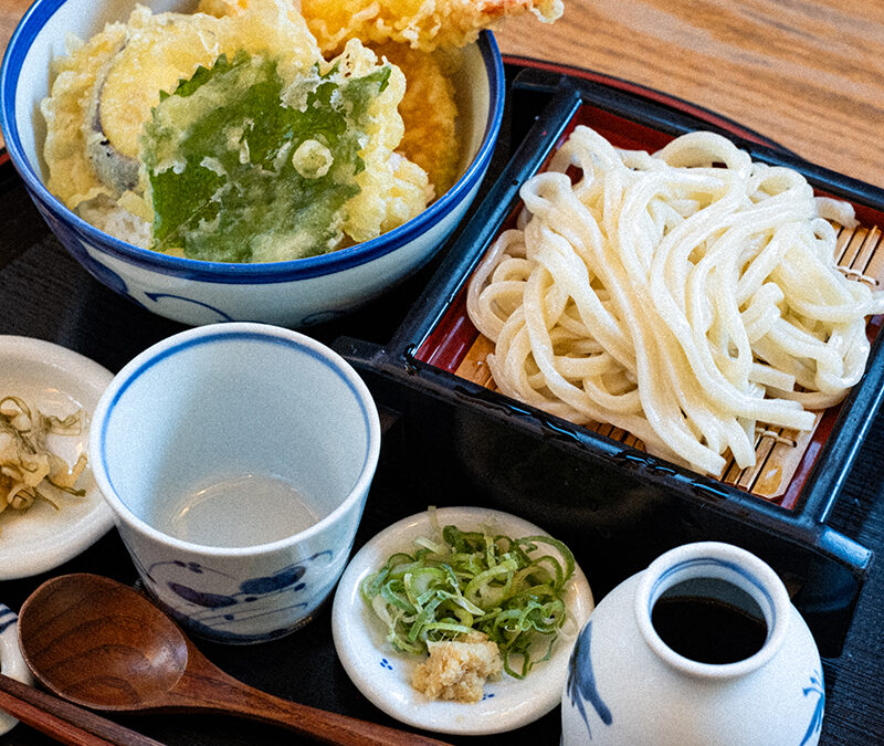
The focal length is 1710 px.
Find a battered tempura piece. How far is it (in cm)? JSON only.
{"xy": [428, 113], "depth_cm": 57.0}
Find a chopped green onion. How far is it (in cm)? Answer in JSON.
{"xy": [475, 594], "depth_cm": 50.2}
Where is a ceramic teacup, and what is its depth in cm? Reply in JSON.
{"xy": [238, 473], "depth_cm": 53.7}
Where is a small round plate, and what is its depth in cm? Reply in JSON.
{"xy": [400, 666], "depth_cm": 49.3}
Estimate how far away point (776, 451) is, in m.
0.528
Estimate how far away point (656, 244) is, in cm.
56.4
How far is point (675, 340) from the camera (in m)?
0.539
